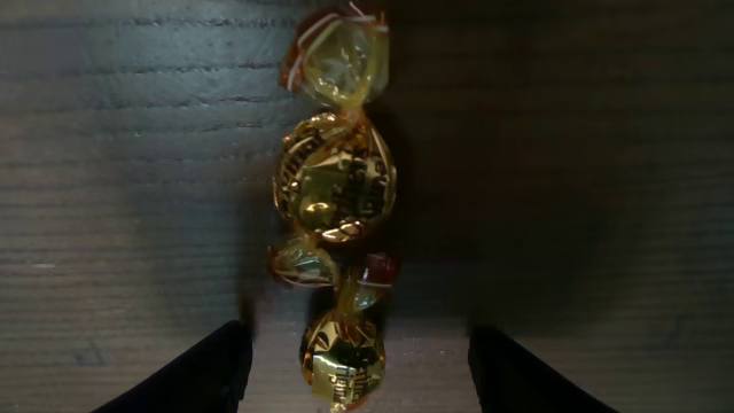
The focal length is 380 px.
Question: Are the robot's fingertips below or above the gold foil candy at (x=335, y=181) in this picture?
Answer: below

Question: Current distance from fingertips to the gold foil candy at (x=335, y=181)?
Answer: about 0.049 m

